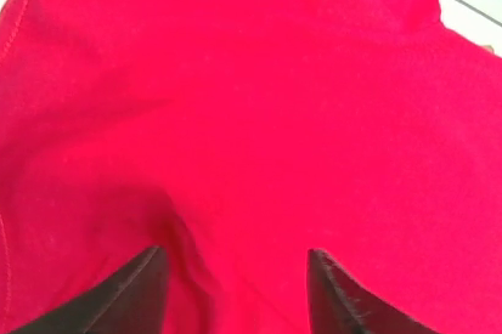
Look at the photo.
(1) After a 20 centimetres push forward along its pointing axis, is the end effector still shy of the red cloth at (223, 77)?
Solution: no
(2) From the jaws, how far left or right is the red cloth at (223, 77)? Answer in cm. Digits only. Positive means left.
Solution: 1.1
